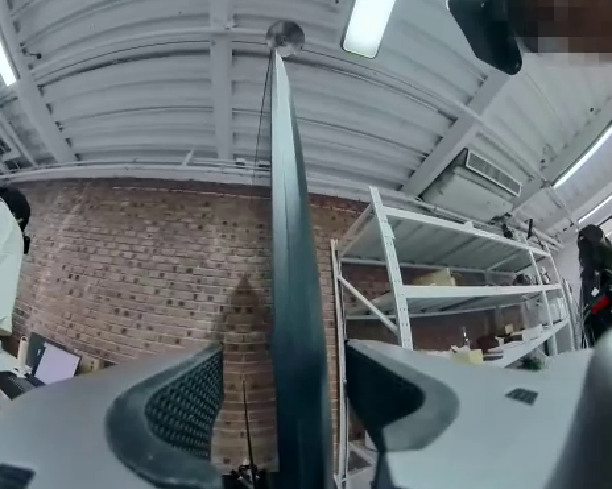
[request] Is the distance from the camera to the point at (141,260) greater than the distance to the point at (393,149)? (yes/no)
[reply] no
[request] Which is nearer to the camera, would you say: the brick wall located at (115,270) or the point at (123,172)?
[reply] the brick wall located at (115,270)
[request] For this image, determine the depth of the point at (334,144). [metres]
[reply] about 1.77 meters
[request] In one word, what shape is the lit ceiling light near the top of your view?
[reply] Rectangular
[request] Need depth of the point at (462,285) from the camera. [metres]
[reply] about 1.14 meters
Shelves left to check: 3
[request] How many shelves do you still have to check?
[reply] 3 shelves
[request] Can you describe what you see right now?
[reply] I see the inside of a workshop-like room with a brick wall, a white metal shelving unit and a white ceiling with bright lights, with gripper parts in the foreground.
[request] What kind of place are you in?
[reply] An indoor workshop or storage room
